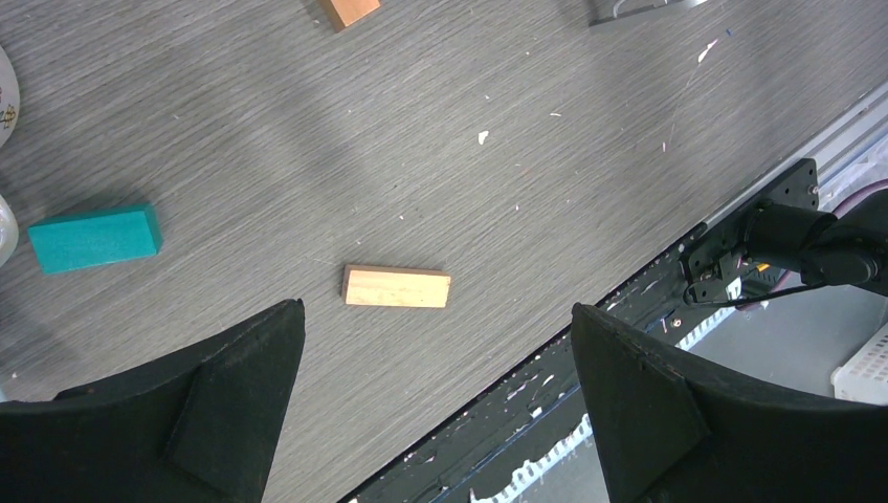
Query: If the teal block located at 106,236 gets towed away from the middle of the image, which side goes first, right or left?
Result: Left
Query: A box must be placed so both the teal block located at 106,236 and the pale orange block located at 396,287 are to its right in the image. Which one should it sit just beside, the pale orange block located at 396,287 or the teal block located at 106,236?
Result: The teal block
